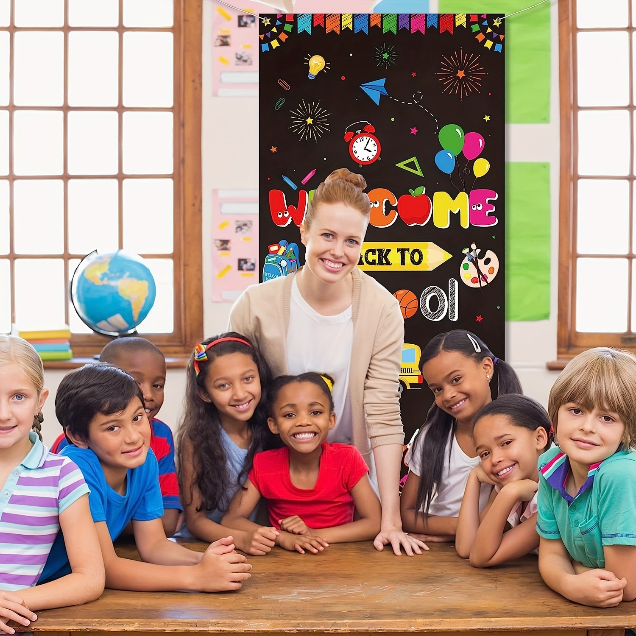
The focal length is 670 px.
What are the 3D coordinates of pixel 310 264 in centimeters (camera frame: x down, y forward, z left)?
(-15, 188, 2)

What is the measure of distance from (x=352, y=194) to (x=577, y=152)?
2333 millimetres

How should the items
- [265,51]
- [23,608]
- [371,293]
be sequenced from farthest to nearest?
[265,51] → [371,293] → [23,608]

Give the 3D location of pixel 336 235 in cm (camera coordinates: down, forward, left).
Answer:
(-22, 182, -5)

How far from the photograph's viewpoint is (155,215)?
3701mm

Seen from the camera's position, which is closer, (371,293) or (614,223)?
(371,293)

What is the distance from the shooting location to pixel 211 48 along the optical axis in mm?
3494

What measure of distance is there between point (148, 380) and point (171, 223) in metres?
1.94

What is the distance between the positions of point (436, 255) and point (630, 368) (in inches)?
90.3

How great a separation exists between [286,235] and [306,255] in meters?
1.67

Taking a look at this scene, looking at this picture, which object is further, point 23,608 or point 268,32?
point 268,32

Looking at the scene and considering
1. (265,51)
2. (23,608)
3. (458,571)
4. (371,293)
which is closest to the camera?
(23,608)

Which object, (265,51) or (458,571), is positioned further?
(265,51)

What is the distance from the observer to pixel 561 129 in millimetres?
3555

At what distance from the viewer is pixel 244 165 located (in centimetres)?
350

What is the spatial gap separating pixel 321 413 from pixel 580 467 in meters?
0.68

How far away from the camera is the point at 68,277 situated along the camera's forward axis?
3.71 m

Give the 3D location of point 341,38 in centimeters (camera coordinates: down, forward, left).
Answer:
(-147, 354, -12)

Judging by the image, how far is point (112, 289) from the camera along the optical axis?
3049 mm

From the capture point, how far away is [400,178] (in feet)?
11.7

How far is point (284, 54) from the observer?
352 centimetres

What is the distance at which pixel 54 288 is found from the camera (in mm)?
3736

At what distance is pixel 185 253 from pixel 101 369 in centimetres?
211
